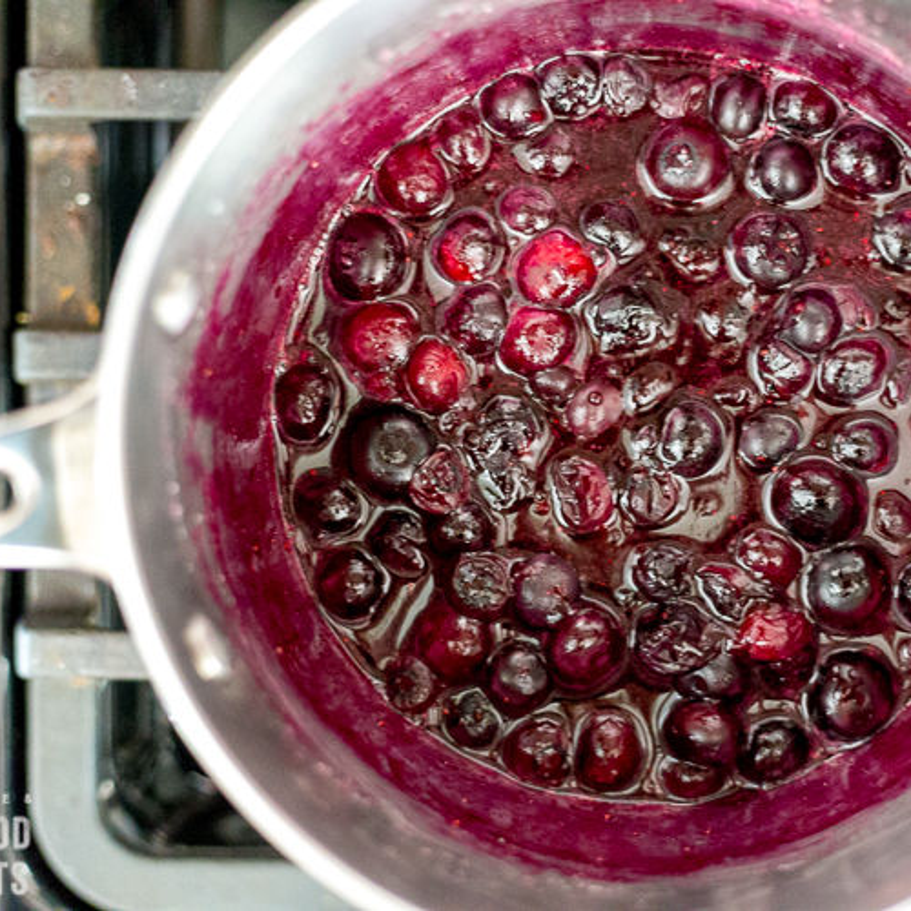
**Question:** Jaw opening for the cooked blueberry at <817, 501>? Answer in a sentence.
**Answer:** Edge to edge, the cooked blueberry at <817, 501> spans 1.6 cm.

